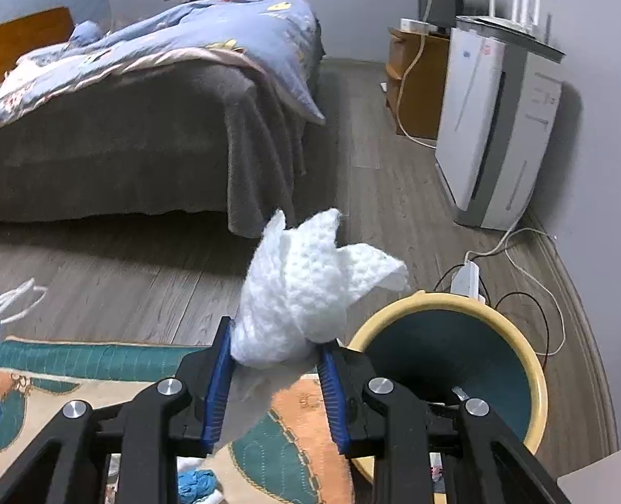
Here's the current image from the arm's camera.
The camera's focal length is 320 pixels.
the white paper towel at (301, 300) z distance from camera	9 centimetres
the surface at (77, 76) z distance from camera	53 centimetres
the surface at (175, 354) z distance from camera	34 centimetres
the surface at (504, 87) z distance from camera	61 centimetres
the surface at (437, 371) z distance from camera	45 centimetres
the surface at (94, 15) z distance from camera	192 centimetres
